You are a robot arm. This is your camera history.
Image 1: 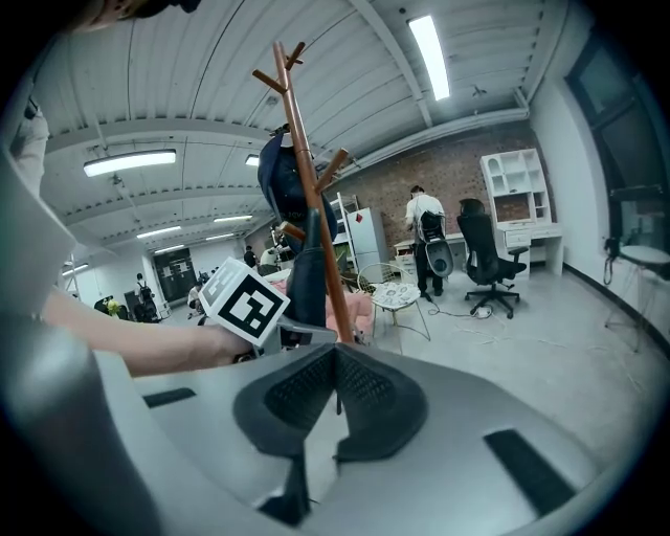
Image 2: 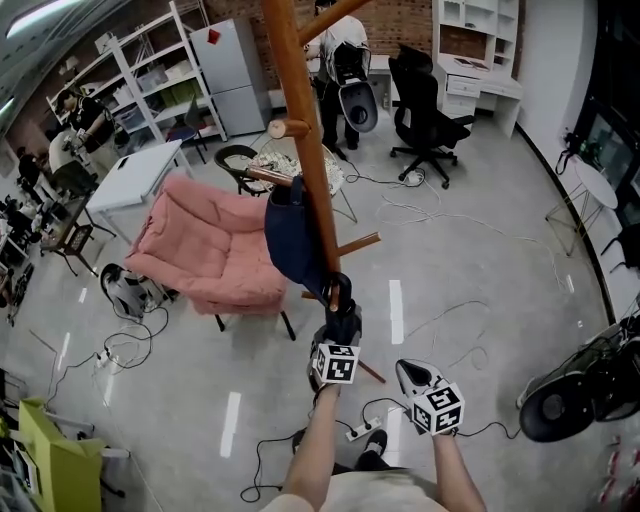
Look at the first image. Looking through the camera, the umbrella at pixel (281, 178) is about 0.9 ft away.
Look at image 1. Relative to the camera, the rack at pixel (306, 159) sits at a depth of 0.9 ft.
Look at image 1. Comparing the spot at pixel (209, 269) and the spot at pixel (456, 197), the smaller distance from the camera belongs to the spot at pixel (456, 197).
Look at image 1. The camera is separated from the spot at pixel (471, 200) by 3.5 ft.
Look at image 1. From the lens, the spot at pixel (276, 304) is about 0.5 ft away.
